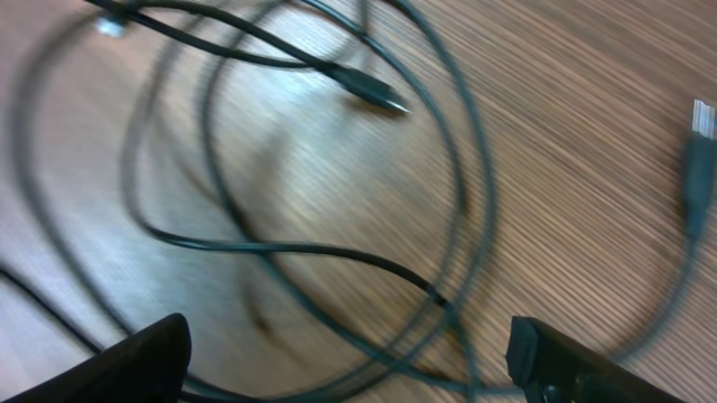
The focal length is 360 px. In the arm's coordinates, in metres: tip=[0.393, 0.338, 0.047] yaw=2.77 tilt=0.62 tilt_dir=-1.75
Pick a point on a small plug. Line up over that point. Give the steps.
Small plug: at (700, 150)
Where the gripper would land: (373, 309)
Error right in the picture ≈ 0.119 m
Error up in the picture ≈ 0.059 m
Picture right, in the arm's axes = (cos(yaw), sin(yaw)) = (cos(2.77), sin(2.77)) = (-0.932, 0.363)
Picture up, in the arm's axes = (-sin(yaw), cos(yaw)) = (-0.363, -0.932)
Move = error right × picture right + error up × picture up = 0.119 × (-0.932, 0.363) + 0.059 × (-0.363, -0.932) = (-0.132, -0.012) m
Goal = tip + move = (0.393, 0.338) + (-0.132, -0.012) = (0.261, 0.326) m
Distance to move = √((-0.132)² + (-0.012)²) = 0.133 m
Lined up before moving (within 0.02 m)? 0.133 ≥ 0.02, so no
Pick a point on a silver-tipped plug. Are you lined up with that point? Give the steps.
Silver-tipped plug: at (702, 112)
Where the gripper would land: (373, 309)
Error right in the picture ≈ 0.128 m
Error up in the picture ≈ 0.077 m
Picture right, in the arm's axes = (cos(yaw), sin(yaw)) = (cos(2.77), sin(2.77)) = (-0.932, 0.363)
Picture up, in the arm's axes = (-sin(yaw), cos(yaw)) = (-0.363, -0.932)
Move = error right × picture right + error up × picture up = 0.128 × (-0.932, 0.363) + 0.077 × (-0.363, -0.932) = (-0.147, -0.025) m
Goal = tip + move = (0.393, 0.338) + (-0.147, -0.025) = (0.246, 0.313) m
Distance to move = √((-0.147)² + (-0.025)²) = 0.149 m
Lined up (within 0.02 m)? 0.149 ≥ 0.02, so no
